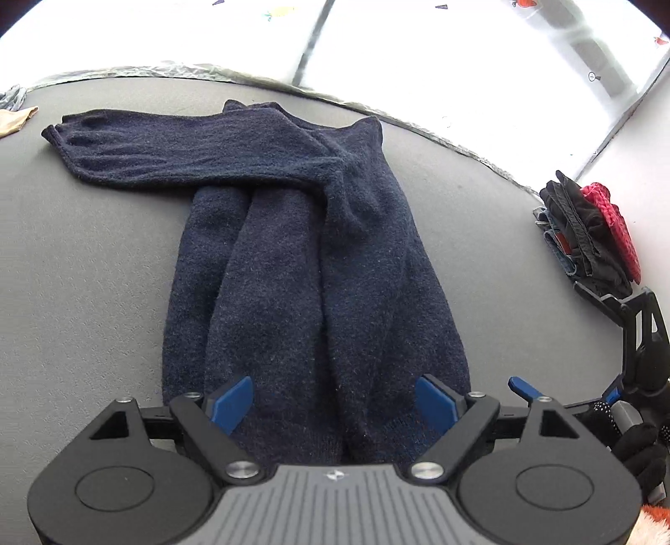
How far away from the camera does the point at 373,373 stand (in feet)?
0.65

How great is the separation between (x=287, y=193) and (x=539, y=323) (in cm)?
38.3

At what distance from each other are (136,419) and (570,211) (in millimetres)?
735

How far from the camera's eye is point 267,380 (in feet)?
0.56

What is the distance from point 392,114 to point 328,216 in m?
0.50

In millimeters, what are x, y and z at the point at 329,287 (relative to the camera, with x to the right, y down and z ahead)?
(-3, -12, 224)

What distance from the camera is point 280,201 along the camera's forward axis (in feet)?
0.84

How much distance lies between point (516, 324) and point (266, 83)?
0.59 metres

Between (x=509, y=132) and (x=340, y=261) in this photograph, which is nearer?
(x=340, y=261)

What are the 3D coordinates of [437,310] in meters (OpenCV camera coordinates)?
(0.088, 0.005, 0.253)

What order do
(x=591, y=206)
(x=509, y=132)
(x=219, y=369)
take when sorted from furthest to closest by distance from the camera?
(x=509, y=132) → (x=591, y=206) → (x=219, y=369)

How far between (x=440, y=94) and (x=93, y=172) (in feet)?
2.19

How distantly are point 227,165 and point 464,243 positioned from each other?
1.057 feet

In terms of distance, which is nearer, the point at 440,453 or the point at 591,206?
the point at 440,453

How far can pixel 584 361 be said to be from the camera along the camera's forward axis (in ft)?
1.28

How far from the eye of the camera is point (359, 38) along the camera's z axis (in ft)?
1.40

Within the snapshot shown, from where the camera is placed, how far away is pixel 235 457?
0.06m

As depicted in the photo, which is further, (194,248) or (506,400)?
(506,400)

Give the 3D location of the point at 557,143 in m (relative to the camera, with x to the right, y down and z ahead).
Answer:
(0.630, -0.451, 0.613)

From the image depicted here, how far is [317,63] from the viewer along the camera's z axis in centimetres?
47.0

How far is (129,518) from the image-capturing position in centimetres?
3.8

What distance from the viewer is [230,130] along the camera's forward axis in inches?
12.37

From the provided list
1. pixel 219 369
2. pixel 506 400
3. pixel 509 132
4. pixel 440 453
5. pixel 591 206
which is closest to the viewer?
pixel 440 453
